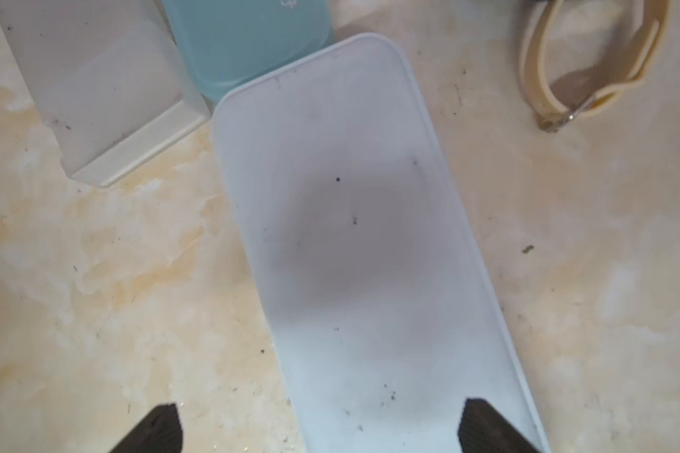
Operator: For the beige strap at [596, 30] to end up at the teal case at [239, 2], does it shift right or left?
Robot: left
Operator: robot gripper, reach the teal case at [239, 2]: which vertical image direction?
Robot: up
